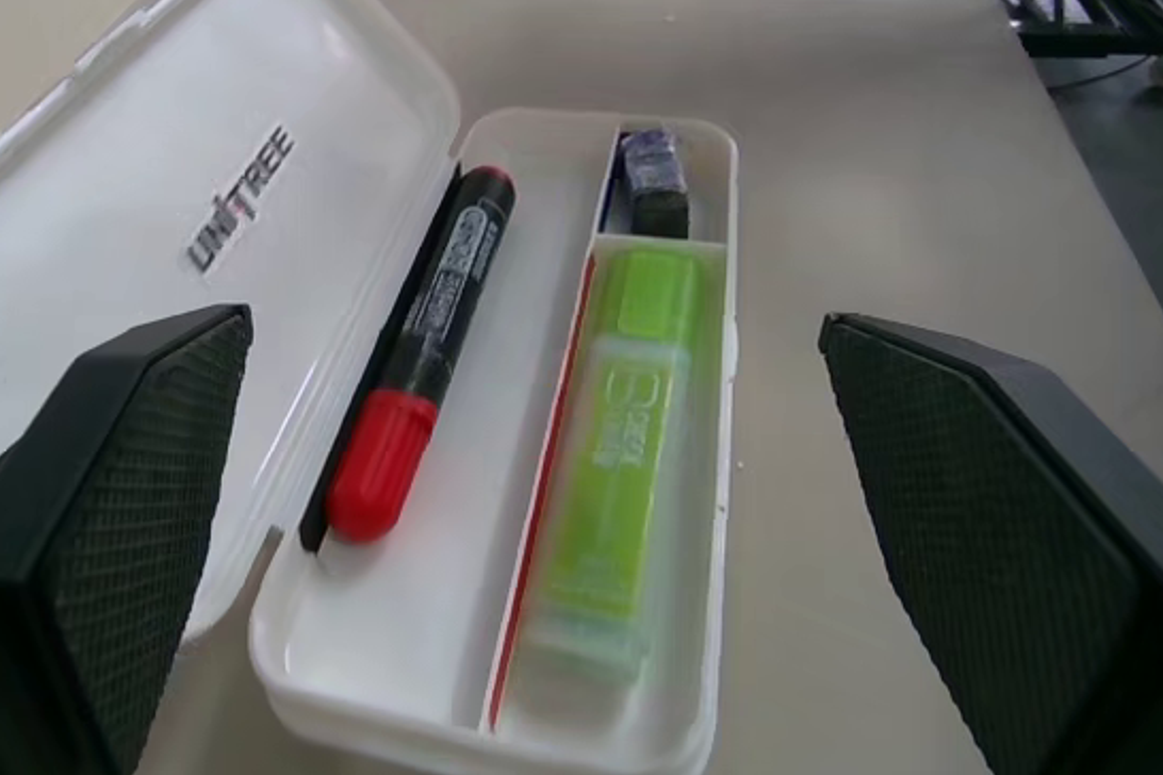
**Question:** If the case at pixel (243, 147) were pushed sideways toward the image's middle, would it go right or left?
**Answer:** right

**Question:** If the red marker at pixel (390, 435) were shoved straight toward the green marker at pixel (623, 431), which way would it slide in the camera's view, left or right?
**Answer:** right

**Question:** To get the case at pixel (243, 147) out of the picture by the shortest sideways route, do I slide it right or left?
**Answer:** left

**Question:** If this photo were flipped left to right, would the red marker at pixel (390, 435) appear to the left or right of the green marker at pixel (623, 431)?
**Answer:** right

